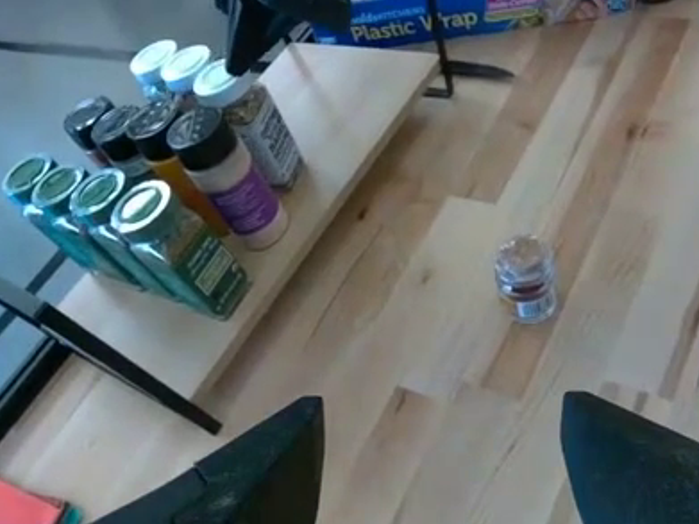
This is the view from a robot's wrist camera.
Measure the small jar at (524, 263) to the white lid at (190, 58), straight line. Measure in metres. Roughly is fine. About 0.32 m
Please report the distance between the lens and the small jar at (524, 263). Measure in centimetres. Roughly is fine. About 38 cm
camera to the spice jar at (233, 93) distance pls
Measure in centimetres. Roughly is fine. About 43 cm
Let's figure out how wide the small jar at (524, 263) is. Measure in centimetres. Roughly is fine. About 4 cm
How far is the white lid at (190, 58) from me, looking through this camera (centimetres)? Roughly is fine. About 47 cm
